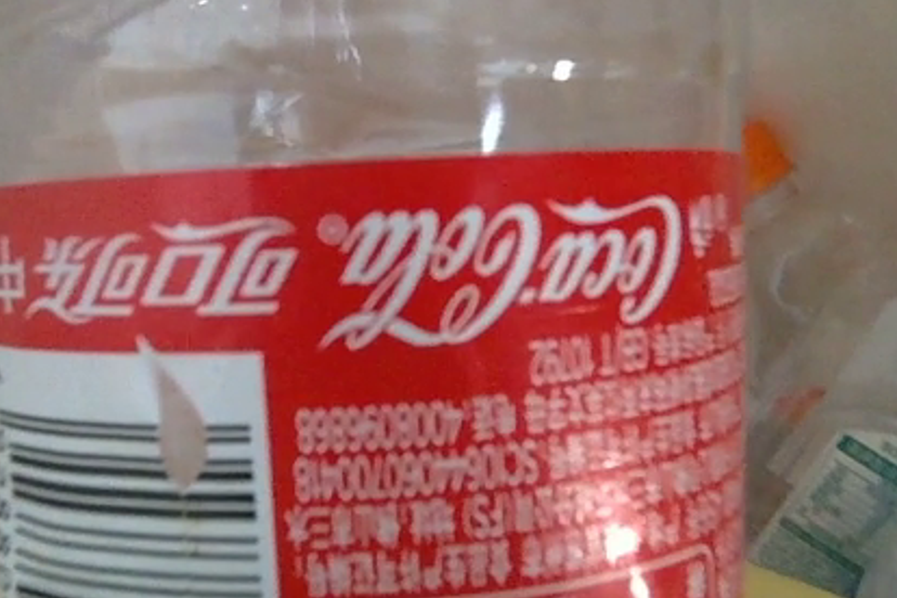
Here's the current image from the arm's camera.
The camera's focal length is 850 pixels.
### If the red-orange label were picked up and set down at the orange cap at pixel (763, 152), which way would it have moved across the image: left or right?
Right.

### Looking at the orange cap at pixel (763, 152), would the red-orange label have to come closer to the camera or go farther from it to end up there?
Farther.

### Which direction in the image, down or up, should the orange cap at pixel (763, 152) be moved toward the red-orange label?
Down.

